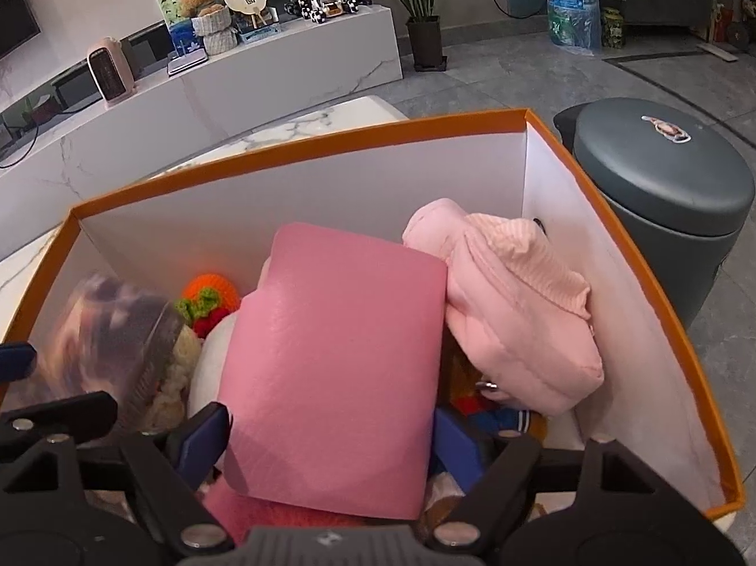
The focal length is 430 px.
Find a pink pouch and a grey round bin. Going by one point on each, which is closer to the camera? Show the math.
Pink pouch: pixel (333, 356), depth ≈ 13.1 cm
Grey round bin: pixel (679, 187), depth ≈ 31.1 cm
Compare the depths: 13.1 < 31.1
Closer: pink pouch
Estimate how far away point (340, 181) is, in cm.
23.5
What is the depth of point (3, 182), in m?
1.18
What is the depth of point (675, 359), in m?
0.11
